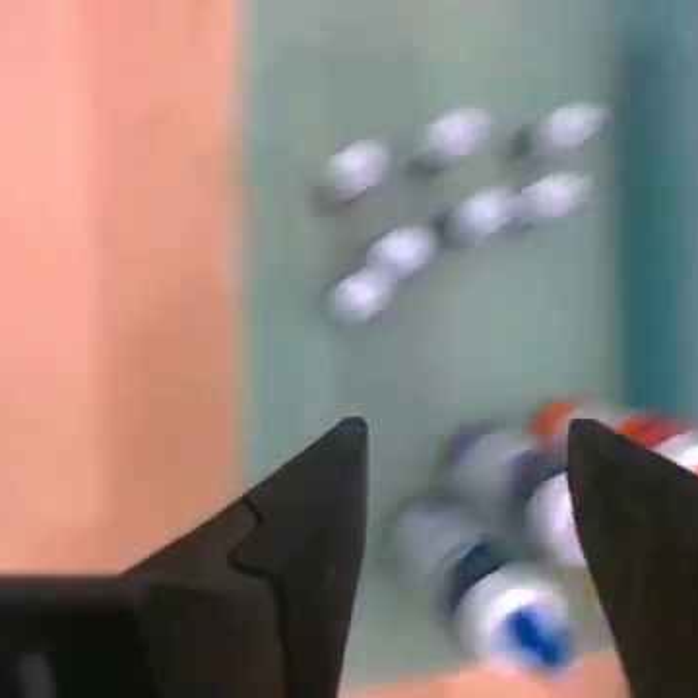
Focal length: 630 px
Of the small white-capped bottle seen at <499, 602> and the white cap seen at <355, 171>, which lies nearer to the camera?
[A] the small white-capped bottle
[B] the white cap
A
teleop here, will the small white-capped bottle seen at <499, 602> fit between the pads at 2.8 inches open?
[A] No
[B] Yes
B
